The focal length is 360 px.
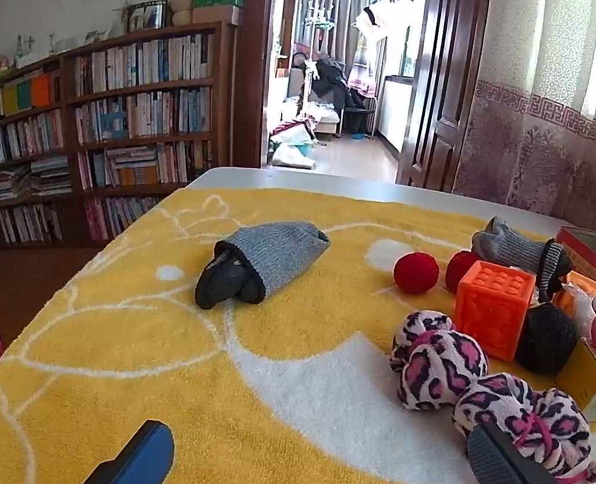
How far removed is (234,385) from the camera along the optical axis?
200 mm

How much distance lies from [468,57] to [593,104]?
26.01 inches

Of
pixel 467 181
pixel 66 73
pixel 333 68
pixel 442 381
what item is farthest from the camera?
pixel 333 68

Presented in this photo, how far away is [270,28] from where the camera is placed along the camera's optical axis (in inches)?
60.34

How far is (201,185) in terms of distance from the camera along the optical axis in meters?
0.58

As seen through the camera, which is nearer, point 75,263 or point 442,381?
point 442,381

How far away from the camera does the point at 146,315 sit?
0.26m

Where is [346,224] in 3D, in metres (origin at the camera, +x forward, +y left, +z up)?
(0.439, -0.058, 0.022)

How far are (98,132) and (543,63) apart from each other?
1778 mm

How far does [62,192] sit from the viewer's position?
5.380 feet

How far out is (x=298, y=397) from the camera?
7.67 inches

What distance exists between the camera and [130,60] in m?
1.40

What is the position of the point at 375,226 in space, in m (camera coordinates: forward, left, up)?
(0.441, -0.095, 0.021)

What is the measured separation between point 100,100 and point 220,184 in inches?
54.12

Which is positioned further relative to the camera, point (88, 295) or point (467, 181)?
point (467, 181)

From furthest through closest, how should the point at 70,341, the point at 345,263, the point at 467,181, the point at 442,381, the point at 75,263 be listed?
the point at 75,263
the point at 467,181
the point at 345,263
the point at 70,341
the point at 442,381

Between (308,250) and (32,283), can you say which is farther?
(32,283)

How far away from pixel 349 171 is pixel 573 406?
3.21m

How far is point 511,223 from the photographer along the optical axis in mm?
548

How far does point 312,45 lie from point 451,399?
15.179ft

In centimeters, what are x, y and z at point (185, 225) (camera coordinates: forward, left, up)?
(41.2, 13.2, 2.3)

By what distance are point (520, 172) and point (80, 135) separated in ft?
6.07

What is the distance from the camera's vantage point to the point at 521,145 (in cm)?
63.7
